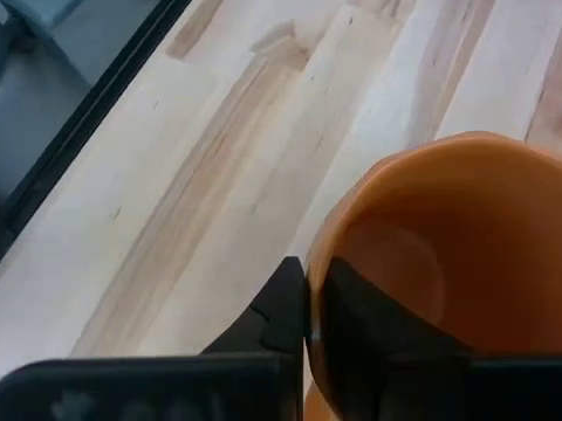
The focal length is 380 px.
Is the orange cup near (474,244) located more distant from the camera compared to the spot at (107,147)? (Y/N)
Answer: N.
Quick one: depth of the spot at (241,236) in cm? A rough figure will do.
Answer: 21
How far is the orange cup near (474,244) to the spot at (241,236) in cm? A rough figure will do.
Answer: 11
distance camera the spot at (519,288)
Give it in cm. A rough figure will do.
Answer: 13
Tell me which of the spot at (217,101) and the spot at (111,308) sits nearer to the lens.
Answer: spot at (111,308)
Is the spot at (254,183) out past 10 cm from the camera? (Y/N)
Answer: Y.
